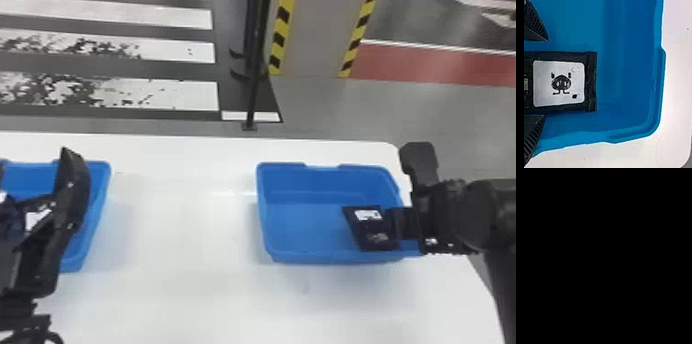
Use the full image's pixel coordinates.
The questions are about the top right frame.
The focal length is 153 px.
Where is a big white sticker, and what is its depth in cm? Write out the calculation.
Pixel: (543, 94)
Opposite edges: (533, 83), (583, 83)
Size in pixels = 583 - 533 = 50 px
True size ≈ 6.4 cm
Distance from the camera = focal length × true size / size in pixels = 153 × 6.4 / 50 = 19.6 cm
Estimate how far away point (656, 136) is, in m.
0.32
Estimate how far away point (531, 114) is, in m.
0.18
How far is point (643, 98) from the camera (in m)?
0.22
